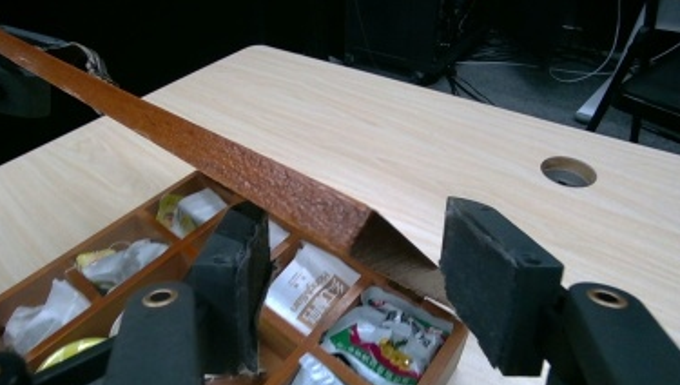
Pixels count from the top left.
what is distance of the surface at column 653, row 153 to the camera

41.6 cm.

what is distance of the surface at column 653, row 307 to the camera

28.6 cm.

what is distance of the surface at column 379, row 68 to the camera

187.2 cm.

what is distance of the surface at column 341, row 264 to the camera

26.6 cm.

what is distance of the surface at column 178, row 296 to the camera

6.5 cm.

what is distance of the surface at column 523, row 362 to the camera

7.4 cm.

